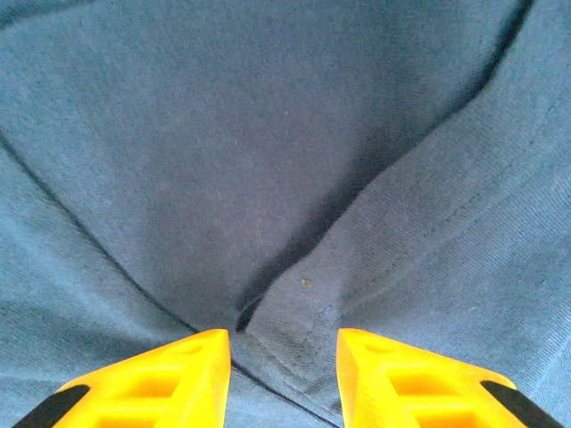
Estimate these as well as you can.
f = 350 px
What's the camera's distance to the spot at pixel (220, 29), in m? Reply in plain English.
The depth of the spot at pixel (220, 29) is 0.068 meters.
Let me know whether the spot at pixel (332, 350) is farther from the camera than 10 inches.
no
